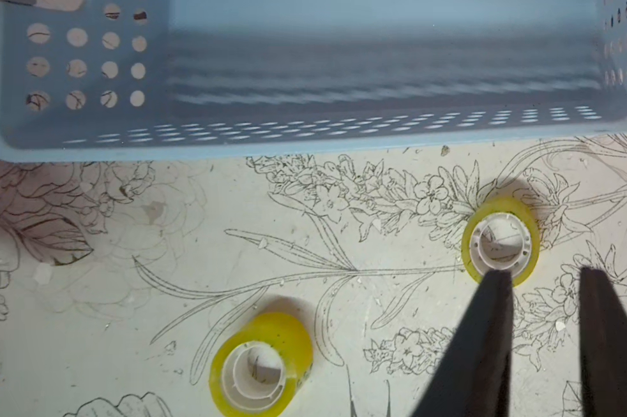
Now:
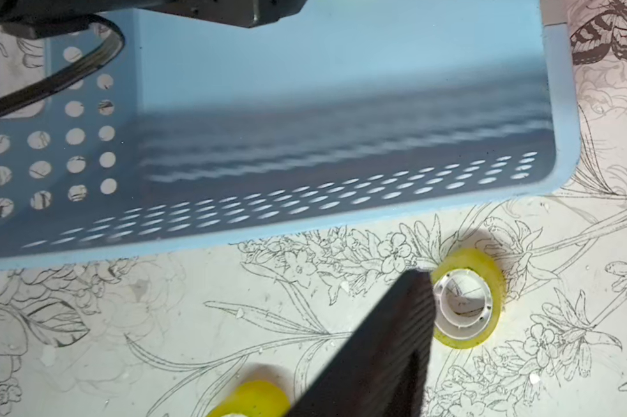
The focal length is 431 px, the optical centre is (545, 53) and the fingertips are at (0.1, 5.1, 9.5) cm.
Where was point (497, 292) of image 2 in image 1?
[534, 238]
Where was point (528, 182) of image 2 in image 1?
[608, 121]
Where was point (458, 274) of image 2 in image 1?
[497, 218]
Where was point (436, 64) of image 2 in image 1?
[491, 14]
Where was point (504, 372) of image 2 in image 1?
[531, 318]
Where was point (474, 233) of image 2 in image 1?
[513, 181]
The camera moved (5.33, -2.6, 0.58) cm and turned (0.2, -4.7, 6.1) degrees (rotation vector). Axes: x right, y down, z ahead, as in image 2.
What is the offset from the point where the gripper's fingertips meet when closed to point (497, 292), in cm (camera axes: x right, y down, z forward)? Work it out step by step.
Same point in image 1: (534, 238)
Lens distortion: small
With the camera's turn undone = (534, 238) rotated by (-0.2, 4.7, -6.1) degrees = (589, 239)
Parallax in x = 589 - 497 = 92 px
Pixels from centre = 589 - 545 = 44 px
Depth = (focal length * move right - pixels from centre * move ahead) / parallax = (431 * 5.33 - 44 * 0.58) / 92 = (2297.23 - 25.52) / 92 = 2271.71 / 92 = 24.7 cm
Right of the camera ~ -2.8 cm
Down from the camera ~ 12.8 cm
Offset = (right, down, depth) - fingertips = (-2.8, 12.8, 24.7) - (0.1, 5.1, 9.5) = (-2.9, 7.7, 15.2) cm
Between the fingers? no
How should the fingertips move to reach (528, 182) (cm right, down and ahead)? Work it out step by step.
Same point in image 1: (608, 121)
Lens distortion: small
With the camera's turn undone = (608, 121) rotated by (-0.2, 4.7, -6.1) degrees = (652, 115)
Parallax in x = 652 - 528 = 124 px
Pixels from centre = 652 - 545 = 107 px
Depth = (focal length * move right - pixels from centre * move ahead) / parallax = (431 * 5.33 - 107 * 0.58) / 124 = (2297.23 - 62.06) / 124 = 2235.17 / 124 = 18.0 cm
Right of the camera ~ -0.7 cm
Down from the camera ~ 5.1 cm
Offset = (right, down, depth) - fingertips = (-0.7, 5.1, 18.0) - (0.1, 5.1, 9.5) = (-0.8, 0.0, 8.5) cm
Between the fingers? no
